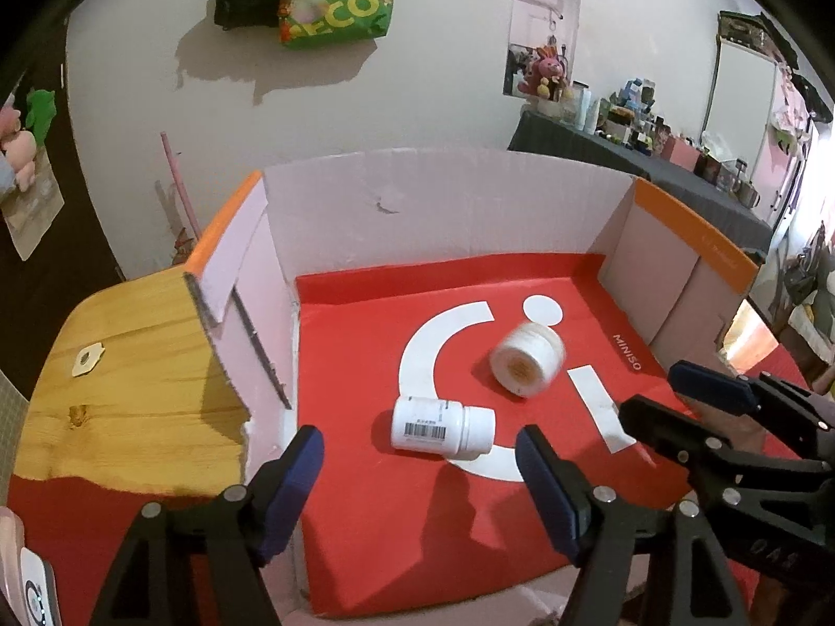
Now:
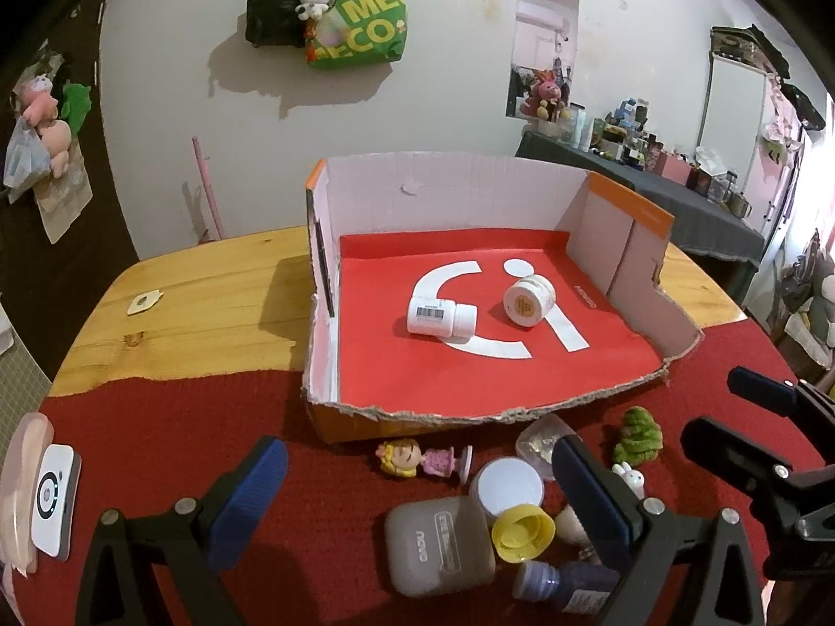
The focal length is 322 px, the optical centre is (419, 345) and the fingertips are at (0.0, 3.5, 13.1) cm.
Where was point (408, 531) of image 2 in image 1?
out of view
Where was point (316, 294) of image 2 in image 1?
[251, 419]
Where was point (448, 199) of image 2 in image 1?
[447, 215]
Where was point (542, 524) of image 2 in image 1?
out of view
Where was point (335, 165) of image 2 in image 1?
[276, 178]
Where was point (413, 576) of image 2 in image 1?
out of view
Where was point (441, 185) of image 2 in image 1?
[436, 196]
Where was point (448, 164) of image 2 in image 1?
[445, 165]
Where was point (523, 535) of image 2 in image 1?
out of view
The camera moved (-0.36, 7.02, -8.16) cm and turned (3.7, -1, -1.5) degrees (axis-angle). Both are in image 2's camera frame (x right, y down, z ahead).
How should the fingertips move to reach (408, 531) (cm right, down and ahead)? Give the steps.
Same point in image 1: out of view, so can't triangulate
Estimated depth ≈ 12.8 cm
Right of the camera ≈ -0.5 cm
Down from the camera ≈ 8.4 cm
From the fingertips = (right, down, depth) − fingertips = (-0.5, 8.4, 12.8) − (0.0, 3.5, 13.1) = (-0.5, 4.9, -0.3) cm
Is that point where the fingertips would close? no
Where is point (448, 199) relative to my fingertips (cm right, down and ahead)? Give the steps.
Same point in image 1: (447, 215)
Lens distortion: too large to triangulate
Estimated depth ≈ 29.1 cm
Right of the camera ≈ 2.9 cm
Down from the camera ≈ -14.4 cm
From the fingertips = (right, down, depth) − fingertips = (2.9, -14.4, 29.1) − (0.0, 3.5, 13.1) = (2.9, -17.9, 16.0) cm
Is that point where the fingertips would close? no
